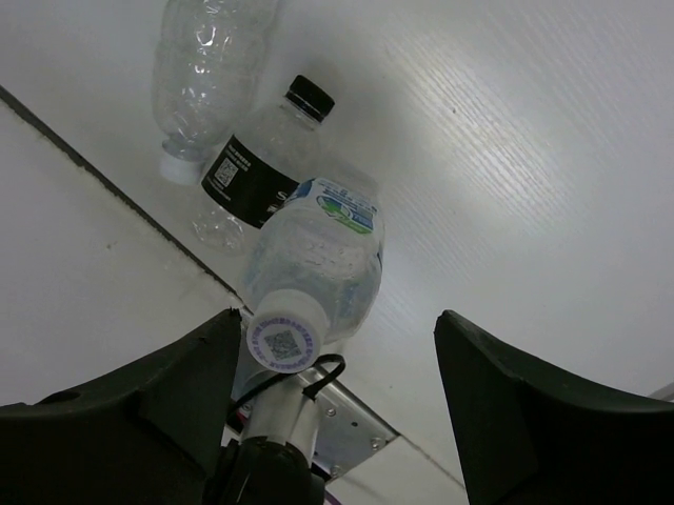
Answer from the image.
Toward the white cap located at (289, 326), does the black cap located at (314, 102) need to move up or down in the image?
=> down
Is the claw right of the black cap located at (314, 102)? True or false?
=> true
quick one: gripper goes right, does it move toward the white cap located at (289, 326)? True or false?
=> false
Quick one: is the black cap located at (314, 102) closer to the lens than the white cap located at (289, 326), or farther?
=> farther
